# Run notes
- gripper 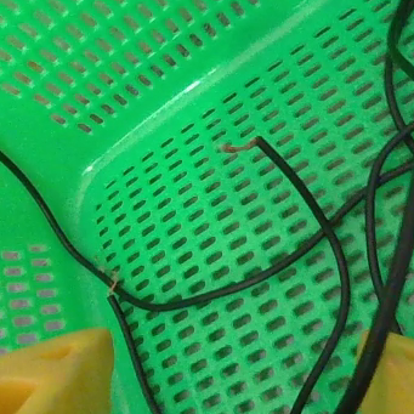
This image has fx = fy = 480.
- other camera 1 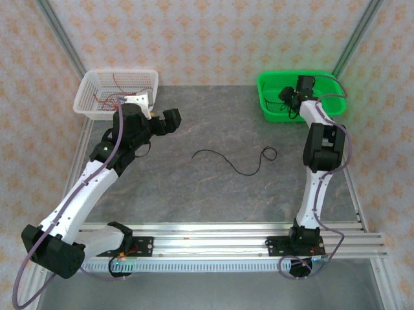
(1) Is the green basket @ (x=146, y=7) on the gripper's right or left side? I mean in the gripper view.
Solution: Left, no doubt.
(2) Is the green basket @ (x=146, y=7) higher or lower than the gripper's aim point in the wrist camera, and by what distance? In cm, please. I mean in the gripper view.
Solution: Target offset 5.0 cm up.
